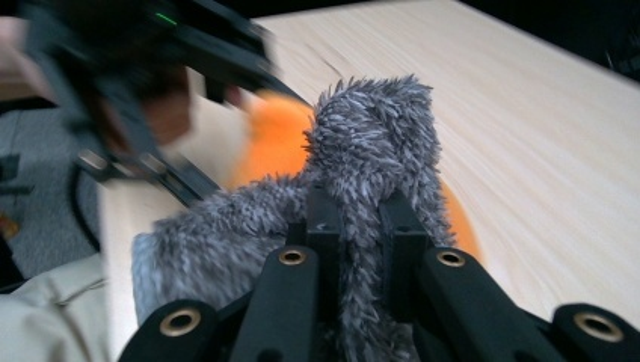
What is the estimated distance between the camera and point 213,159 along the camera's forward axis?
28.3cm

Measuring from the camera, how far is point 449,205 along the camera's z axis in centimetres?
25.9

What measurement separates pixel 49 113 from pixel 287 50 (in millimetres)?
1494

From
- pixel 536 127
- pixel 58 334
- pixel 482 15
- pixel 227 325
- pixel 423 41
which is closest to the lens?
pixel 227 325

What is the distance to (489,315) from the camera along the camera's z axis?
2.04 inches

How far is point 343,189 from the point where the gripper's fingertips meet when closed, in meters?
0.03

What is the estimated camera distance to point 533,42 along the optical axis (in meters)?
0.49

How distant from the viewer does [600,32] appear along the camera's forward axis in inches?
50.19

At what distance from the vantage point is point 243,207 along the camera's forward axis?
90 millimetres

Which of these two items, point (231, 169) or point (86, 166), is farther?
point (231, 169)

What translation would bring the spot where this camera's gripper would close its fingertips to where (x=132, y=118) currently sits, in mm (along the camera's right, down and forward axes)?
(-88, -33, 25)

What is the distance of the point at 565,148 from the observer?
1.037 feet

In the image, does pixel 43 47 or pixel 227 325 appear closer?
pixel 227 325

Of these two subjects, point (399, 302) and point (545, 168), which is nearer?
point (399, 302)

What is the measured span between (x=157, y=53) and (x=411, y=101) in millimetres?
133

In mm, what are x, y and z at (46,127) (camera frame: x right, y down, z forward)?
(-1130, -221, 1344)

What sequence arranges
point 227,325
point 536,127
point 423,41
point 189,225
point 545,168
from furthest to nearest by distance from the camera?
point 423,41, point 536,127, point 545,168, point 189,225, point 227,325

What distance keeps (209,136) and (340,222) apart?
0.26 meters

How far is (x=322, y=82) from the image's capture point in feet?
1.24

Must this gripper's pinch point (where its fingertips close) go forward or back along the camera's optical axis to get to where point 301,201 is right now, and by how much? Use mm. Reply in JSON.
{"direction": "back", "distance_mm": 22}

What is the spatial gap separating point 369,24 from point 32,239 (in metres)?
1.14

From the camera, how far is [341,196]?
0.08 metres

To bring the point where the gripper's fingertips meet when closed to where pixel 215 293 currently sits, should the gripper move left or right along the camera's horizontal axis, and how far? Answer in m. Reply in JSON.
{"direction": "left", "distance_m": 0.035}

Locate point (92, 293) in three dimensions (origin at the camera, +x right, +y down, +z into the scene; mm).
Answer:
(-204, 102, 293)

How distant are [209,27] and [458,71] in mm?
343

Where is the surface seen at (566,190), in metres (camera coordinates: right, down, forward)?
(0.210, 0.009, 0.277)

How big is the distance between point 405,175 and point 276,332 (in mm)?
55
